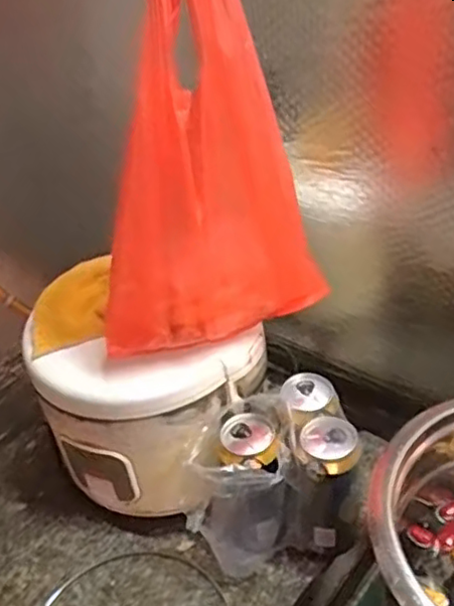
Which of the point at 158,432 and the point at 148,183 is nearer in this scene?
the point at 148,183

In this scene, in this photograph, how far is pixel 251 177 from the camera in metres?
0.550

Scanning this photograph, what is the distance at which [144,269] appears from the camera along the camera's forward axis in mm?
569

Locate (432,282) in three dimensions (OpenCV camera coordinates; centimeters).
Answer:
(22.8, -2.2, 73.1)

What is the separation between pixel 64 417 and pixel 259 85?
0.381 meters

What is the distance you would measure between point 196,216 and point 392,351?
1.408ft

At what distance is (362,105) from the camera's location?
678mm

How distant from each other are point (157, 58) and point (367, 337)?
513 mm

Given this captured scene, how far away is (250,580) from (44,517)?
271 millimetres

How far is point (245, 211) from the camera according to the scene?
0.564 meters

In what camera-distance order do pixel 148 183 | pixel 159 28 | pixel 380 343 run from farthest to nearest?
pixel 380 343 > pixel 148 183 > pixel 159 28

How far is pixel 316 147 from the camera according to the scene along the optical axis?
73.6 cm

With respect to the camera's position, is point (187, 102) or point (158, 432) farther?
point (158, 432)

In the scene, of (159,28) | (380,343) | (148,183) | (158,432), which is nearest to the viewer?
(159,28)

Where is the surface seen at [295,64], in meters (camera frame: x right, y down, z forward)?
(0.070, -0.242, 0.693)

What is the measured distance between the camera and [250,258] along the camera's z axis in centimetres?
59.2

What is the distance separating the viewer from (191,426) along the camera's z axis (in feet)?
2.203

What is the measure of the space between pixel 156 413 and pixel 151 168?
0.831 ft

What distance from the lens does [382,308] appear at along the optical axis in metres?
0.867

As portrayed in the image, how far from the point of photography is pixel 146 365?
64.4cm

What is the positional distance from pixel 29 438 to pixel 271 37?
0.602 m

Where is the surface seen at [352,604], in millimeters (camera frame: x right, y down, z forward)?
(130, 311, 657)

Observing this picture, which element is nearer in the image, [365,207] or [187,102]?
[187,102]
